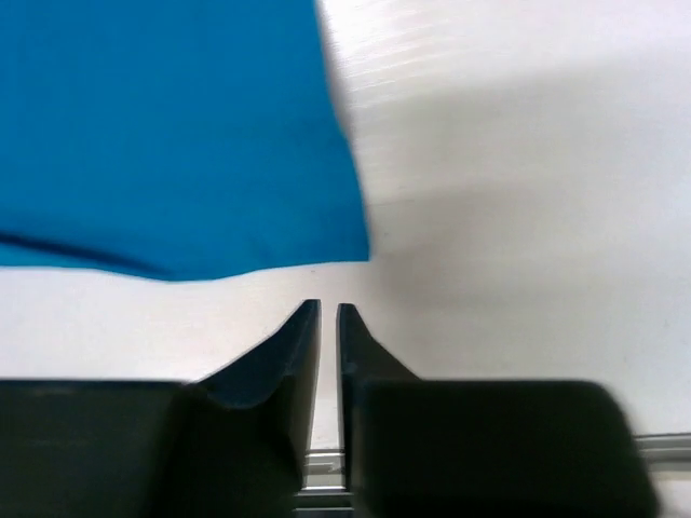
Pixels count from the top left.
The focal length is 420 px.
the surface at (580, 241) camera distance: 0.188m
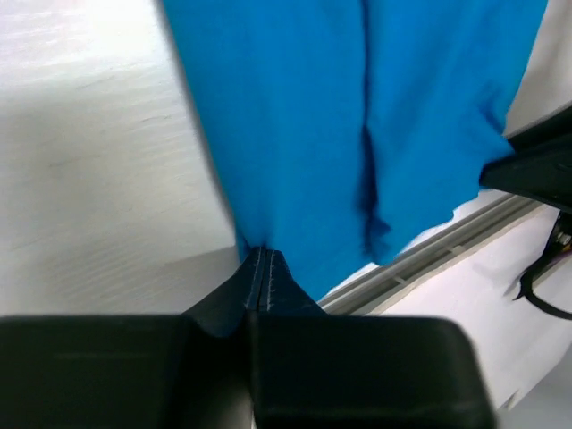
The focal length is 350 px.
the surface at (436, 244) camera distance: 0.247m
